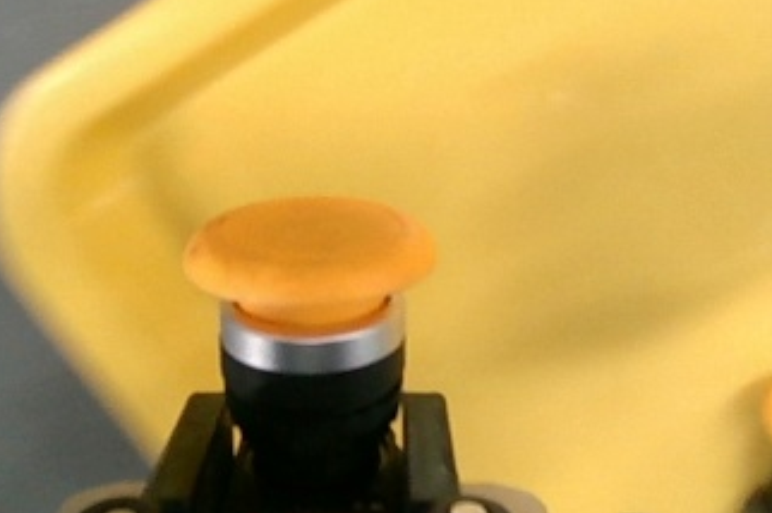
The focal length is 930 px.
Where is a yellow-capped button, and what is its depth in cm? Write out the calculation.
Pixel: (310, 262)
Edge pixels: (183, 266), (432, 266)
Size in pixels = 432 - 183 = 249 px
Physical size ≈ 3.8 cm
Depth = focal length * physical size / size in pixels = 930 * 3.8 / 249 = 14.2 cm
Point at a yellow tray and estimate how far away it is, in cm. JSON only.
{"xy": [97, 92], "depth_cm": 20.2}
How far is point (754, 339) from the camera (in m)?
0.24
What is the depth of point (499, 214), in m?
0.23
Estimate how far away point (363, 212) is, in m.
0.15
